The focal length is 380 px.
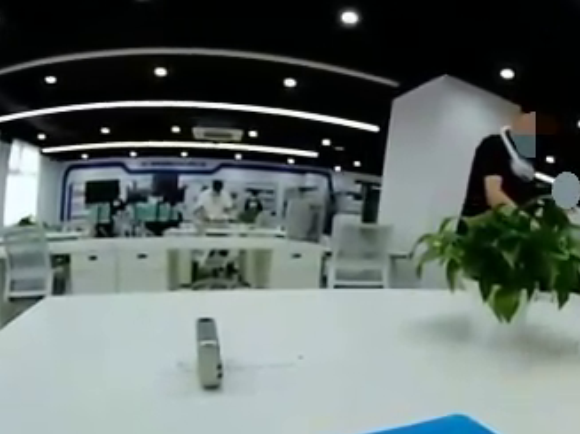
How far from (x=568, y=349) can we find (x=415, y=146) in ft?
10.052

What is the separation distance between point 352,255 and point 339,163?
2720mm

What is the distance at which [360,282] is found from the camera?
2964mm

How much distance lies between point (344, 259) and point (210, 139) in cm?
360.1

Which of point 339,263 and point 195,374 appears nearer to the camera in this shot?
point 195,374

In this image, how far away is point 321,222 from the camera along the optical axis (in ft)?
12.162

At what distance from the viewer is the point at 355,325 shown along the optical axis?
79.1 cm

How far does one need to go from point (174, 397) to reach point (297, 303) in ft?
1.889

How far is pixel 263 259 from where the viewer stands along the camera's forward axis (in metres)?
3.049

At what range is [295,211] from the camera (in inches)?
144.46

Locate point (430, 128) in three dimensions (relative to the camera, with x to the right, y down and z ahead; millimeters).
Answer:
(1229, -867, 3257)

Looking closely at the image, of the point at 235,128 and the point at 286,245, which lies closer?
the point at 286,245

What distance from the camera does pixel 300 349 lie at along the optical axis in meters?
0.631

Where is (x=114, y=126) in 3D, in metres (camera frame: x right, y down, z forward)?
(-2.977, -1.610, 5.636)

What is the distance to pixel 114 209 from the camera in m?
5.233

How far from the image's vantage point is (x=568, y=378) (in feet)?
1.514

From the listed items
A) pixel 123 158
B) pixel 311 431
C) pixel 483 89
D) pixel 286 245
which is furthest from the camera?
pixel 123 158

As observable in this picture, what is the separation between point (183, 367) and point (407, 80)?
388.8cm

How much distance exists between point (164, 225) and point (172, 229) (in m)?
0.216

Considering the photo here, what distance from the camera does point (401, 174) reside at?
362.4cm

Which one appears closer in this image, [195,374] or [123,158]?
[195,374]

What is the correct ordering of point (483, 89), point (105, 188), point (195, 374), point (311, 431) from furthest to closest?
point (105, 188) → point (483, 89) → point (195, 374) → point (311, 431)

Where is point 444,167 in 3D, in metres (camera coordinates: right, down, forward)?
(1.293, -0.468, 3.039)
